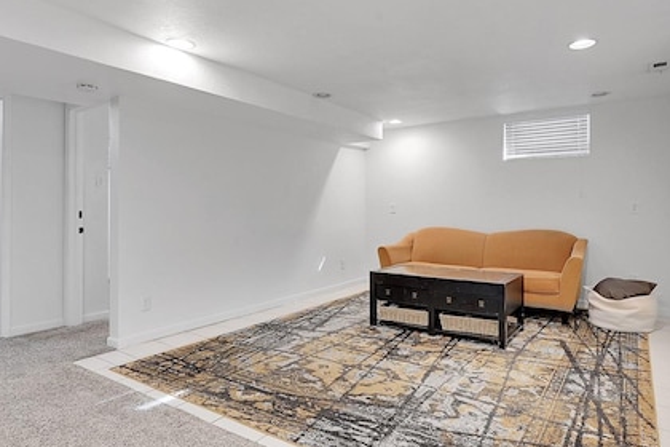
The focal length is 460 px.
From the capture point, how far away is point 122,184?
3757mm

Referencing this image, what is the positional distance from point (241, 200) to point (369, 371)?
2.42 meters

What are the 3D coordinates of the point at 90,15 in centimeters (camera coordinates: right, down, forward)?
(-151, -129, 274)

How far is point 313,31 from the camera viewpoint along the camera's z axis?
301 cm

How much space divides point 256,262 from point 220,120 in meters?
1.58

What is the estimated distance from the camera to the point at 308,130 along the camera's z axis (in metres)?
5.30

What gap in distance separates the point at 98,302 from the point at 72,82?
2389 millimetres

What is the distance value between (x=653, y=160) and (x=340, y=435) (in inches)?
179

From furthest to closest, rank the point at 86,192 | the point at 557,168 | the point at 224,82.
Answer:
the point at 557,168, the point at 86,192, the point at 224,82

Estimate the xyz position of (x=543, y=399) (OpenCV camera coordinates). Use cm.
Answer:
(124, 105, 277)

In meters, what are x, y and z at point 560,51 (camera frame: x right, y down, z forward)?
(1.70, -1.30, 3.41)

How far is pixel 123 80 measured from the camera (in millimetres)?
3276

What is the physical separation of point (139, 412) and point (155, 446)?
41 cm

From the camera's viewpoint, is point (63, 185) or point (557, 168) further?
point (557, 168)

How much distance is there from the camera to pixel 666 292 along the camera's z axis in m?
4.82

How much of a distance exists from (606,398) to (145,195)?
3710 mm

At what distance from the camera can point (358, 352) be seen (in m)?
3.64

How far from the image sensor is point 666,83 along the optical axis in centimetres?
430

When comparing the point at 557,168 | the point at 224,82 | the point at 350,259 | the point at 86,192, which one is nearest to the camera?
the point at 224,82

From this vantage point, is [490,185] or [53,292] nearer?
[53,292]

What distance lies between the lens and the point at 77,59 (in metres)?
2.79

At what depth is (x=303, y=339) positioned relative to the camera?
3.99m

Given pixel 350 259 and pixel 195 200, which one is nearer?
pixel 195 200
